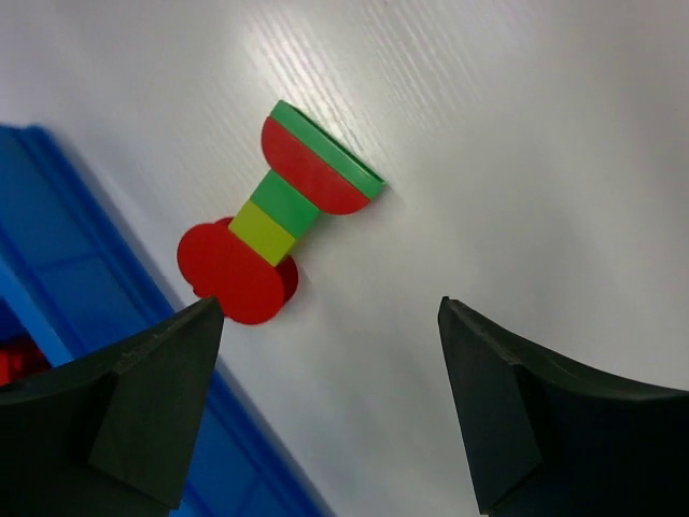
Query: which way from the green brick at (273,196) are the jaws in the image, right or left?
Result: right
Query: left or right: gripper position relative to the yellow-green brick at (266,237) in the image?
Result: right
